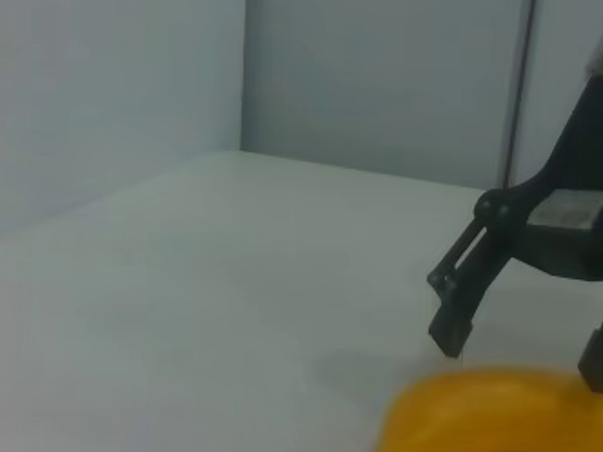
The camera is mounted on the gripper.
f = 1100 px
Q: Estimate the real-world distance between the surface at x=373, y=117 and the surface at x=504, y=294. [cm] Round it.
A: 33 centimetres
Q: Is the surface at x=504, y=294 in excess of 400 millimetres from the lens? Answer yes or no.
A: Yes
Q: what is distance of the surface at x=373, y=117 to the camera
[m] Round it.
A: 0.97 metres
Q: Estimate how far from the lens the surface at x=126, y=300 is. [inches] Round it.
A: 25 inches
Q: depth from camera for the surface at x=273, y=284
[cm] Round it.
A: 67 centimetres
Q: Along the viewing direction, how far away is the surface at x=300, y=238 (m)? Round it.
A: 0.76 metres
